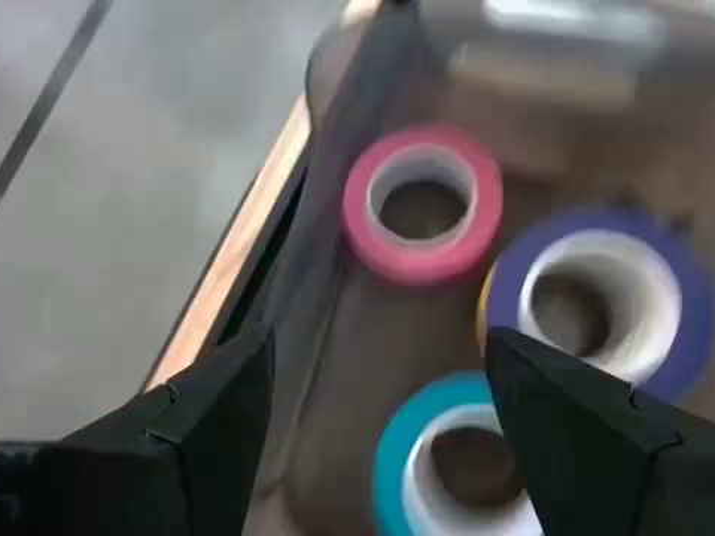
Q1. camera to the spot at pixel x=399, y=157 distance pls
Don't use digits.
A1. Eight inches

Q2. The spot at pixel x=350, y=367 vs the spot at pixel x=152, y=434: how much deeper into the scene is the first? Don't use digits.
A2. Six inches

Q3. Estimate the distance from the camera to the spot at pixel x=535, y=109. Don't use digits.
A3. Eight inches

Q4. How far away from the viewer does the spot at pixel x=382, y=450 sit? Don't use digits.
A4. Six inches

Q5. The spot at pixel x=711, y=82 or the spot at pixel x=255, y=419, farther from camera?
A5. The spot at pixel x=711, y=82

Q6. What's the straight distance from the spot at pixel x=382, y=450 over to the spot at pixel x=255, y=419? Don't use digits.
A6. Three inches

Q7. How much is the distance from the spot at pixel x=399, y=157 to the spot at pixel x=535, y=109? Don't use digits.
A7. Three inches

